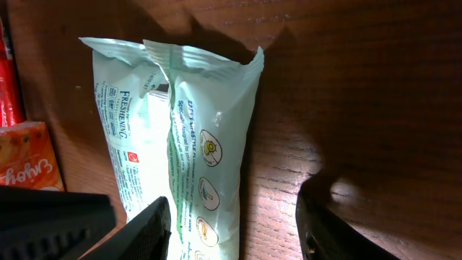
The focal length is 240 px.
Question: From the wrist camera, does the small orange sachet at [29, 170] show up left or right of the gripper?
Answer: Should be left.

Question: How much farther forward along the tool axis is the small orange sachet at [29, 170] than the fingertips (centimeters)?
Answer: About 7.3 cm, forward only.

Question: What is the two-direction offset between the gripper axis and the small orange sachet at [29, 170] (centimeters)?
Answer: Shift 15.0 cm left and 3.0 cm down.

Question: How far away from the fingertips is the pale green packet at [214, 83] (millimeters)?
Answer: It's 53 mm.

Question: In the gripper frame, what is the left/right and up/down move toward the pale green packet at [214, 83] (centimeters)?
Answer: It's 0.5 cm left and 5.2 cm up.

